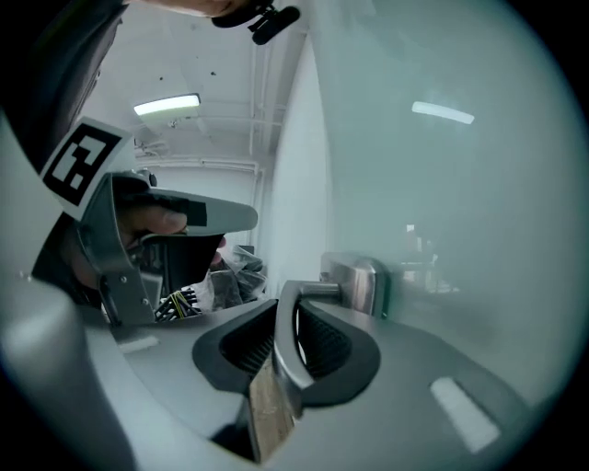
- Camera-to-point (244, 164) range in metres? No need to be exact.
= 2.9
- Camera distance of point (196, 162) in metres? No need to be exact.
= 2.7
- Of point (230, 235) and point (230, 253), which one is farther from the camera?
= point (230, 235)
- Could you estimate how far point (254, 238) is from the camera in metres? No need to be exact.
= 3.1
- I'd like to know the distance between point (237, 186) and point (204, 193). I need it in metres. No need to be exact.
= 0.8
